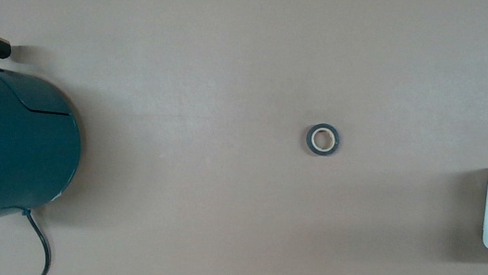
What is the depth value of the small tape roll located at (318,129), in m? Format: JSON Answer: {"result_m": 0.595}
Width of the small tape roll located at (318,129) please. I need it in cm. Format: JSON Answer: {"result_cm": 5.5}
